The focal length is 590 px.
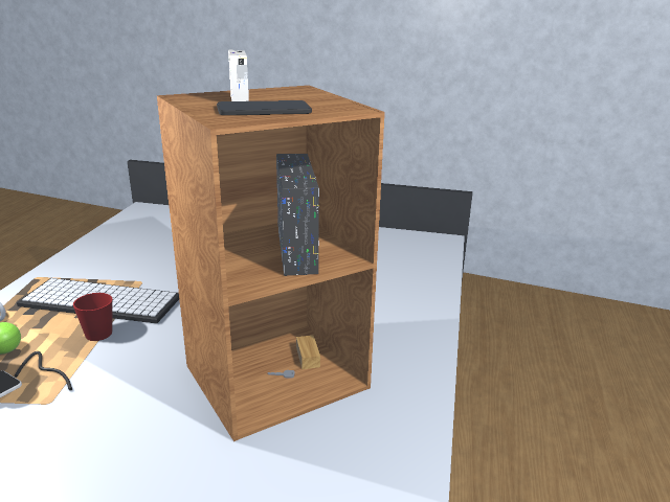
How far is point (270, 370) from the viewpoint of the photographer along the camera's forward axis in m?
1.243

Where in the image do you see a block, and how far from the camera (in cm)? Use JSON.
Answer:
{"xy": [308, 351], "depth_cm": 125.5}

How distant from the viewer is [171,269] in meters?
1.670

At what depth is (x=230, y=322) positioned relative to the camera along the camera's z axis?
1283 mm

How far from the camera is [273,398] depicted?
1162mm

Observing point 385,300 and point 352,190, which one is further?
point 385,300

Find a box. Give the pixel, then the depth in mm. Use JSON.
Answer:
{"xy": [297, 214], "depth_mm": 987}

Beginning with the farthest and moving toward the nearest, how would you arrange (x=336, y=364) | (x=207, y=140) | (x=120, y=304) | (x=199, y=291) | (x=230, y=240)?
(x=120, y=304), (x=336, y=364), (x=230, y=240), (x=199, y=291), (x=207, y=140)

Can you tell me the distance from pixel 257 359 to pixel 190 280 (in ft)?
0.895

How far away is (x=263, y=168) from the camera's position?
1183 mm

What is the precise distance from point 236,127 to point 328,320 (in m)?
0.567

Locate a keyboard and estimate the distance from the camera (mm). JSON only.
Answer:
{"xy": [123, 305], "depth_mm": 1457}

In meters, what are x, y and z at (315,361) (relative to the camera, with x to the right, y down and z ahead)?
(-0.041, 0.232, 1.245)

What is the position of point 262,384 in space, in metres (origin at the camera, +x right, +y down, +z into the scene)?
(-0.146, 0.269, 1.202)

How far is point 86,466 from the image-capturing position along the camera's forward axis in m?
1.016

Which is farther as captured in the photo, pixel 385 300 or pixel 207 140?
pixel 385 300

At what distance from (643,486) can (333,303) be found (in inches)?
65.31

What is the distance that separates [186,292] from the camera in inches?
44.68

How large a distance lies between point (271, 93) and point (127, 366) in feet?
2.116

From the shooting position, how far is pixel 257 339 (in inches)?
52.63
